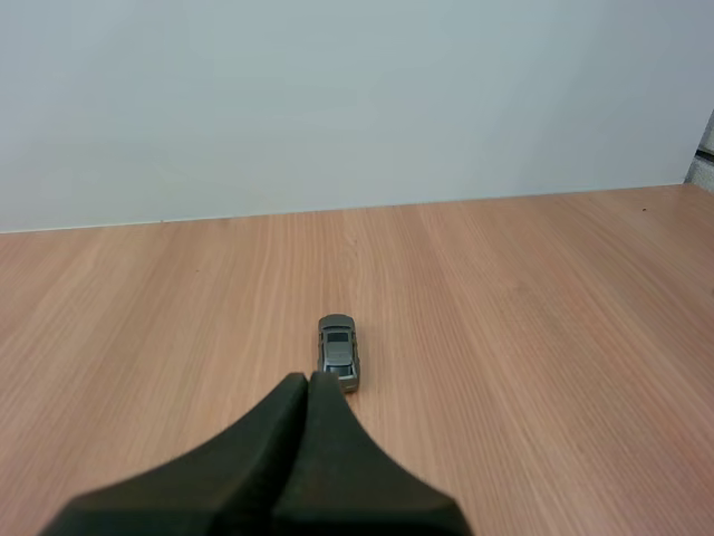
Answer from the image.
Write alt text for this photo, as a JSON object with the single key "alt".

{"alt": "Grey toy car on a wood-grain tabletop, with dark gripper fingers in the foreground"}

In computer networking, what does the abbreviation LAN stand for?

Local area network

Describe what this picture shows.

A small grey toy car sits on a wood-grain surface in front of a pale wall, with the dark tips of a gripper at the bottom of the view.

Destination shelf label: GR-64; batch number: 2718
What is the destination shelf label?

GR-64

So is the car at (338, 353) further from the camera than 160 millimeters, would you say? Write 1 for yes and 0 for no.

1

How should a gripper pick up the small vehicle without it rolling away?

Close the jaws gently on both of its long sides, then lift it straight up.

